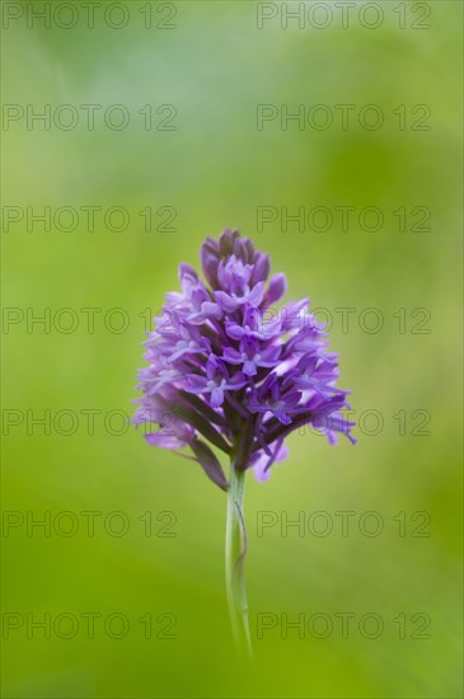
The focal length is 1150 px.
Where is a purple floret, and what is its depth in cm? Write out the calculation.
Position in the image: (238, 365)
Edge pixels: (220, 235), (261, 479)
Apparent size = √((261 - 220)² + (479 - 235)²) = 247 px
Real size ≈ 5.4 cm
Distance = focal length · real size / apparent size = 1150 · 5.4 / 247 = 25.1 cm
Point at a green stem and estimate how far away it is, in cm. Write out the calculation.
Position in the image: (235, 562)
Edge pixels: (233, 458), (240, 653)
Apparent size = √((240 - 233)² + (653 - 458)²) = 195 px
Real size ≈ 4.2 cm
Distance = focal length · real size / apparent size = 1150 · 4.2 / 195 = 24.8 cm
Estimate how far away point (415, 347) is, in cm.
32.6
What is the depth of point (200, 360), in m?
0.252
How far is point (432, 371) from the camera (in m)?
0.323
